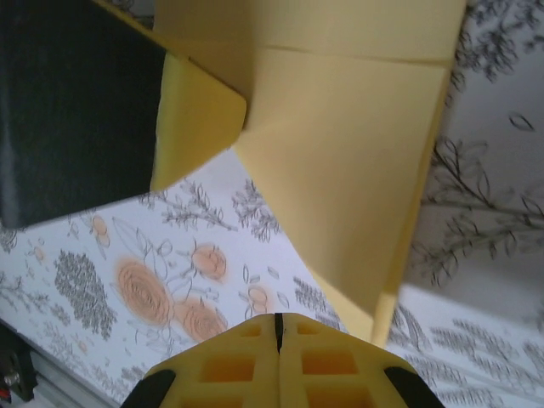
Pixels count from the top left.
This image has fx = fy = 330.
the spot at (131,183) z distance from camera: 8.3 centimeters
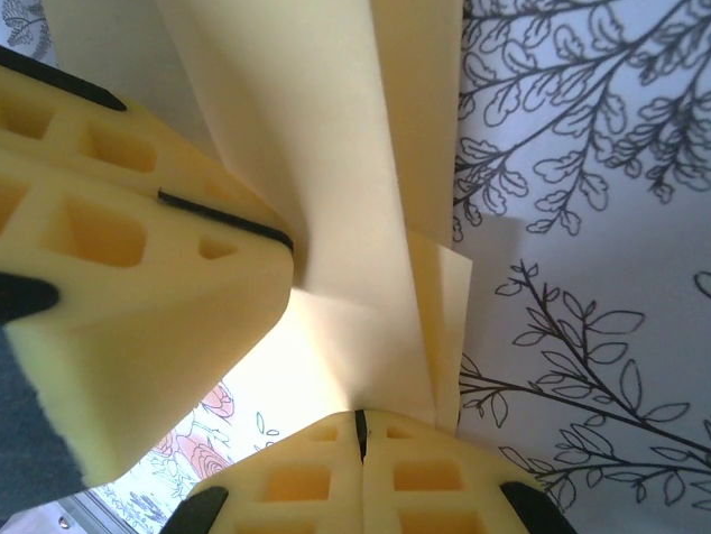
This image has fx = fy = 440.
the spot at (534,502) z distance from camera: 5.7 centimeters
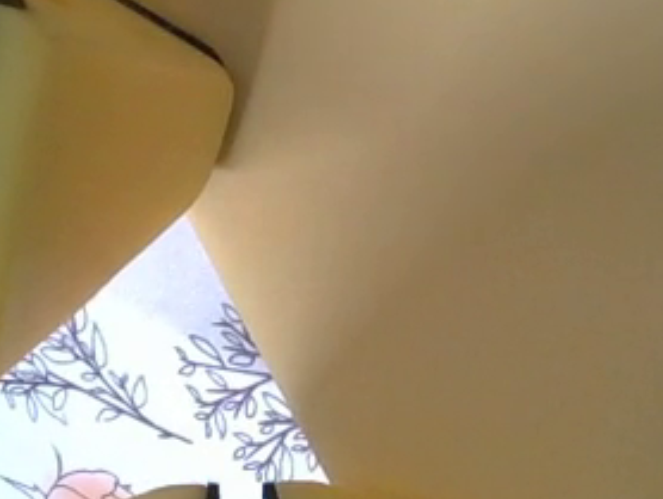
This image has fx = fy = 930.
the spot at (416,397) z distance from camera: 10.2 centimeters
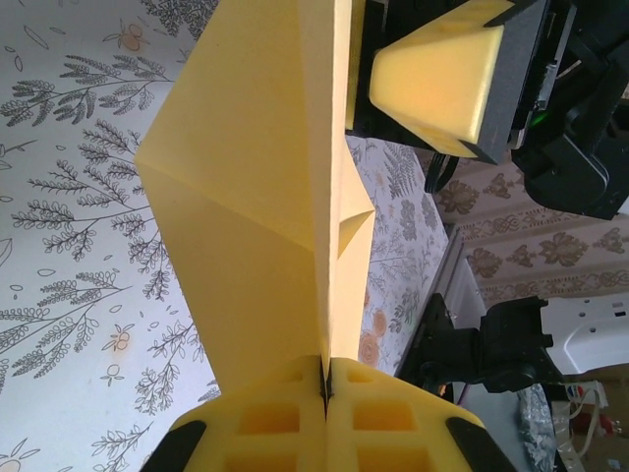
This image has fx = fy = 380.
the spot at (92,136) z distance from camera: 20.9 centimeters
